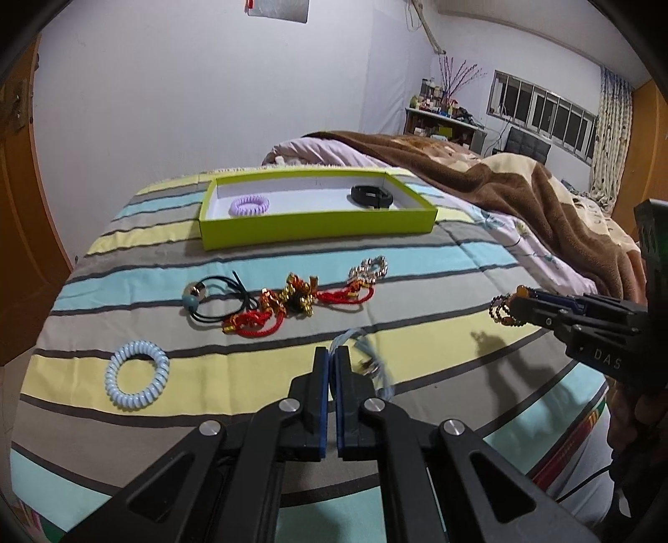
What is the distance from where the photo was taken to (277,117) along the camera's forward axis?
1.225m

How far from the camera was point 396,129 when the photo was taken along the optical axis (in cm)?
201.9

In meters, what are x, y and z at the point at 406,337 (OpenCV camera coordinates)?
(0.058, 0.038, 0.185)

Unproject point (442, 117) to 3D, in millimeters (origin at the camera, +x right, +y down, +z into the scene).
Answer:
(1037, -1561, 1818)

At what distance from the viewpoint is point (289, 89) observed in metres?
1.147

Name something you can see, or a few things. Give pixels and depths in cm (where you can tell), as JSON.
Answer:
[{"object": "green box", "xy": [317, 227], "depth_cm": 26.0}, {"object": "striped bedspread", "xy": [418, 259], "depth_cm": 26.3}, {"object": "purple spiral hair tie", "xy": [249, 206]}, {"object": "bead", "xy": [190, 302], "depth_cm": 18.0}, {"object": "brown blanket", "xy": [522, 200], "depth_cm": 54.5}, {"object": "light blue spiral hair tie", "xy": [138, 374]}]

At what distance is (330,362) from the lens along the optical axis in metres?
0.112

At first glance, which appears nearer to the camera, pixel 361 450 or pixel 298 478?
pixel 361 450

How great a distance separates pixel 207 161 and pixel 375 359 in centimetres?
134.1

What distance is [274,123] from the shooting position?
4.058 feet

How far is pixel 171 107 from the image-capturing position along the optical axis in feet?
2.597

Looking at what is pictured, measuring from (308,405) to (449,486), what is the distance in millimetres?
52

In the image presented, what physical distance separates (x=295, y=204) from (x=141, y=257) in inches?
8.22

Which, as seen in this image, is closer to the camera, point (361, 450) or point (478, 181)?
point (361, 450)

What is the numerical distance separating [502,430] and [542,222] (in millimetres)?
685

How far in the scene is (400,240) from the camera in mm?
288

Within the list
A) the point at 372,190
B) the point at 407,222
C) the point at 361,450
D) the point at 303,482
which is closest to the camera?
the point at 361,450

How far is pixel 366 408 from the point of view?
0.075 m
